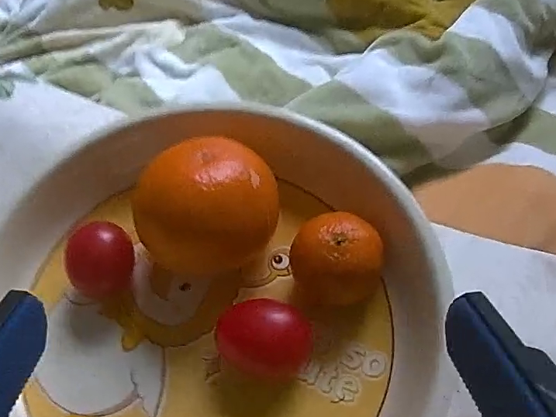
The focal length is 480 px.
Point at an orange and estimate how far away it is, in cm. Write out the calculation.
Position in the image: (205, 201)
Edge pixels: (135, 222), (277, 189)
Size in the image = sqrt((277 - 135)^2 + (222 - 189)^2) = 146 px
Actual size ≈ 5.6 cm
Depth = focal length * actual size / size in the image = 480 * 5.6 / 146 = 18.4 cm
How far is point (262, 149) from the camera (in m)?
0.213
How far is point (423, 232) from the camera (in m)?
0.165
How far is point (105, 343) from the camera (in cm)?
18.9
